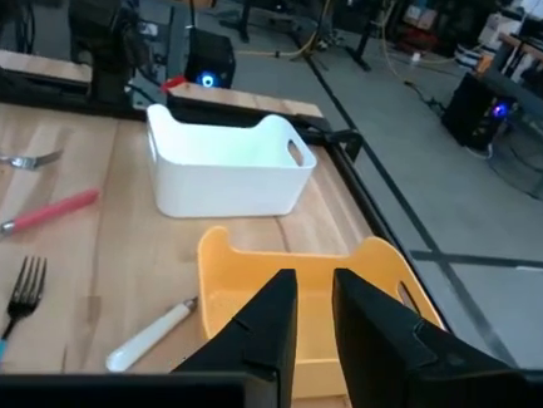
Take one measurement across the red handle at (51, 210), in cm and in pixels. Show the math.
Actual span ≈ 9.2 cm
Opposite edges: (12, 225), (98, 194)
Span in pixels = √((98 − 12)² + (225 − 194)²) = 91 px
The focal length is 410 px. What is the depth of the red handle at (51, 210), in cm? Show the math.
Distance = focal length × actual span / span in pixels = 410 × 9.2 / 91 = 41.5 cm
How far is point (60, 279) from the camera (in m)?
0.37
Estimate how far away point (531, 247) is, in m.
2.38
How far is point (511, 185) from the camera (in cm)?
302.2
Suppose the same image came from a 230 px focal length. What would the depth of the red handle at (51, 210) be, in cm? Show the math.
Distance = focal length × actual span / span in pixels = 230 × 9.2 / 91 = 23.3 cm
